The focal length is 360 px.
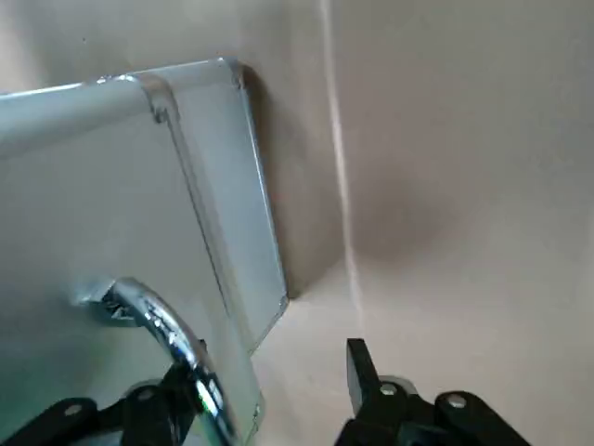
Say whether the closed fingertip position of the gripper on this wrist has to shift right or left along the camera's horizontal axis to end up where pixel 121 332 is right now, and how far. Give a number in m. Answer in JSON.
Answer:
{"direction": "left", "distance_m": 0.069}

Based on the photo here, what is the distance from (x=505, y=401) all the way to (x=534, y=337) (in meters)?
0.082

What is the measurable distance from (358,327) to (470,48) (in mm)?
259

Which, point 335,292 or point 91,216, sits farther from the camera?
point 335,292

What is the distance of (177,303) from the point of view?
194mm

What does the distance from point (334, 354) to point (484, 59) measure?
1.026 ft

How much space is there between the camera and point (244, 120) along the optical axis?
28.5cm

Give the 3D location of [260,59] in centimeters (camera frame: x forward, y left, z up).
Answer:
(27.3, 2.9, 12.6)

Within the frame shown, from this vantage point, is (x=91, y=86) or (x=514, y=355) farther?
(x=514, y=355)

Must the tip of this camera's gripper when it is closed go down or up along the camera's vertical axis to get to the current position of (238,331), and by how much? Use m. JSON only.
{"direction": "down", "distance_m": 0.027}

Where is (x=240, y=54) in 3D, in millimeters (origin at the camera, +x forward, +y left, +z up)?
(279, 45, 133)

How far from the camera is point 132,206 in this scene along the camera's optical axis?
0.533ft

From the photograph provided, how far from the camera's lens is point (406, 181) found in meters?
0.265

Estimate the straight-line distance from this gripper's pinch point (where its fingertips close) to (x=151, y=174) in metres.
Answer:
0.102

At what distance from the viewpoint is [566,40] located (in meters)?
0.188

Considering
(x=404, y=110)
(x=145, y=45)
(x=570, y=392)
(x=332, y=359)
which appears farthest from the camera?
(x=332, y=359)

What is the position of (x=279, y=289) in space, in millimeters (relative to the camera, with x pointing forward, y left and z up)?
(360, 18, -65)

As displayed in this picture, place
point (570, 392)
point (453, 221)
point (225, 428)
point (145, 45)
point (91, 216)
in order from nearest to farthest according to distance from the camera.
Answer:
1. point (225, 428)
2. point (91, 216)
3. point (453, 221)
4. point (570, 392)
5. point (145, 45)

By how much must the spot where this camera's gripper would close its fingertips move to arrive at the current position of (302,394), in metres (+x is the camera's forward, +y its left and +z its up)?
(0.311, -0.014, -0.167)

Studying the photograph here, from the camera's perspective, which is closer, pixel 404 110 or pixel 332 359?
pixel 404 110

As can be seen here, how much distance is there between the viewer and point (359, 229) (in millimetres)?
304

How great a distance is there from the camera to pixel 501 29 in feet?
0.649

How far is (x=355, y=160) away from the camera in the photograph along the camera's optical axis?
27.6cm

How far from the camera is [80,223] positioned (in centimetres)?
13.9

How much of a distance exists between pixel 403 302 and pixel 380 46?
0.207 meters

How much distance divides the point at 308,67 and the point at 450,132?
0.109 metres
